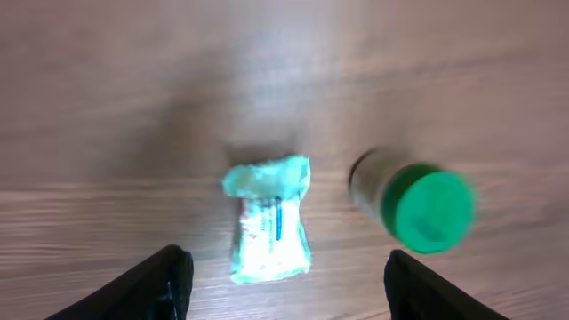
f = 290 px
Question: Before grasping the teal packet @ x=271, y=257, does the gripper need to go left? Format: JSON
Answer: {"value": true}

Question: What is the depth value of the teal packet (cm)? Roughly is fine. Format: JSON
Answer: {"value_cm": 25}

